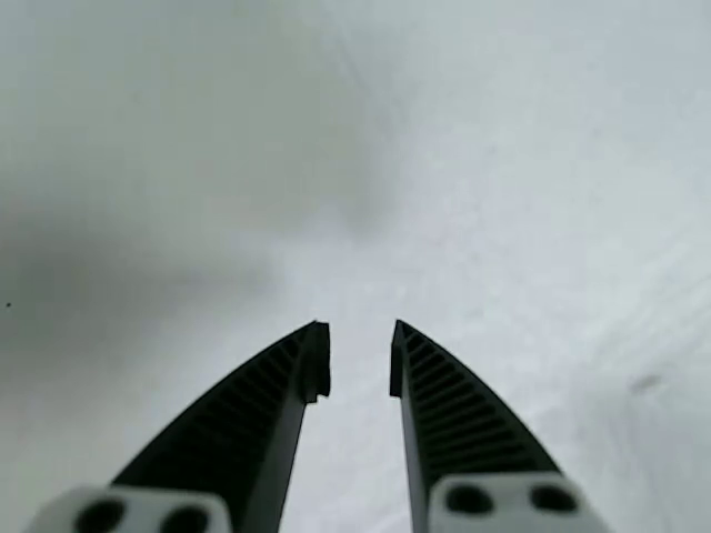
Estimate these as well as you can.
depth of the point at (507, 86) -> 16.3 centimeters
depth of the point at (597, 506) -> 17.1 centimeters
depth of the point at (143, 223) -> 15.0 centimeters
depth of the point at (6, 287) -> 14.5 centimeters
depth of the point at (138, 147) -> 14.9 centimeters
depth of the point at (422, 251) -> 16.1 centimeters
